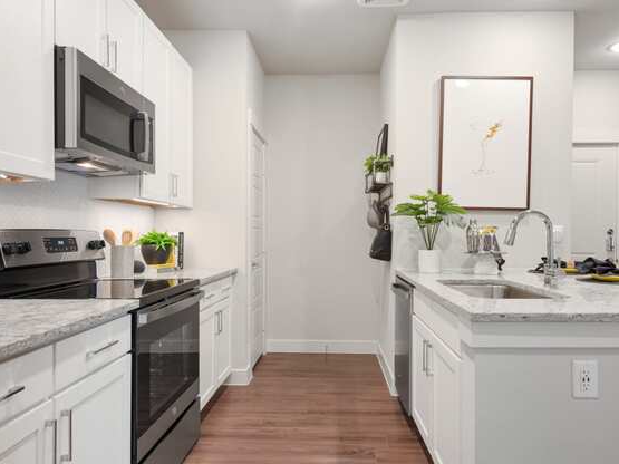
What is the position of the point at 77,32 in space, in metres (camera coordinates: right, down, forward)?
(-0.96, -0.83, 1.79)

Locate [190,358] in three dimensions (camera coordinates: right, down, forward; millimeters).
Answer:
(-619, 659, 2229)

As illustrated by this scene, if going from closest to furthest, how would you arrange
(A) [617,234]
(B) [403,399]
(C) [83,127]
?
(C) [83,127]
(B) [403,399]
(A) [617,234]

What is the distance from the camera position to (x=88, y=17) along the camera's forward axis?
1871 millimetres

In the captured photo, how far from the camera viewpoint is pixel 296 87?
4168 mm

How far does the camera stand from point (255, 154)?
370 cm

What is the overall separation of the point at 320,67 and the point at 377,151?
1001 millimetres

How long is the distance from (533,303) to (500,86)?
192 centimetres

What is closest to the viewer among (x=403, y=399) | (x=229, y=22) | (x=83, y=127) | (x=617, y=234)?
(x=83, y=127)

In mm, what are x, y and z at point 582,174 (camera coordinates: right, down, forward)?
(2470, -519, 3741)

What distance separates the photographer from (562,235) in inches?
111

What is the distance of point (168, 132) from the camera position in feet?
8.99

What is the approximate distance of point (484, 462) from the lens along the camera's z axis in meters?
1.34

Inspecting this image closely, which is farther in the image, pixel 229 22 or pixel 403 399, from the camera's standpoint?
pixel 229 22

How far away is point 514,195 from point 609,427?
5.98ft

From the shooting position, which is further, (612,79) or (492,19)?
(612,79)

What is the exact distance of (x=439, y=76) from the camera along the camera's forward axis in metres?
2.91

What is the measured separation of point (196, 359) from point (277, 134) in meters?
2.49

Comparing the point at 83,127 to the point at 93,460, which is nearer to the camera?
the point at 93,460

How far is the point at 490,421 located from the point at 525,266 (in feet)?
5.97

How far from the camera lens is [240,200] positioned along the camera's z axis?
323 cm

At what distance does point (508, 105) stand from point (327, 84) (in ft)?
6.09

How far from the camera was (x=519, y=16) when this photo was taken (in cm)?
286
